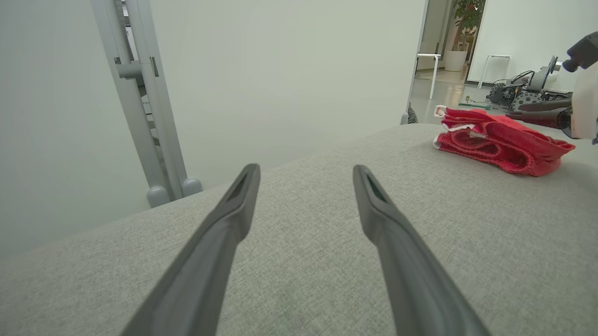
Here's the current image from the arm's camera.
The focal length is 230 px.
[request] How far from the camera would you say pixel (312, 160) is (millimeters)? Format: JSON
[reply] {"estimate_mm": 342}
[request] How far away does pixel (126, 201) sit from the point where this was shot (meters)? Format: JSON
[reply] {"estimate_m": 0.485}
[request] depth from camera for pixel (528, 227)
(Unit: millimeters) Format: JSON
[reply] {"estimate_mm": 200}
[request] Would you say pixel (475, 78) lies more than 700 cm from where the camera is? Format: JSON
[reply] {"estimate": false}
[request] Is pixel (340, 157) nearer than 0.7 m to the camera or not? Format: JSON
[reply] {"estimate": true}
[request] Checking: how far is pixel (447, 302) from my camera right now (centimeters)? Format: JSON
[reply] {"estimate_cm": 5.6}
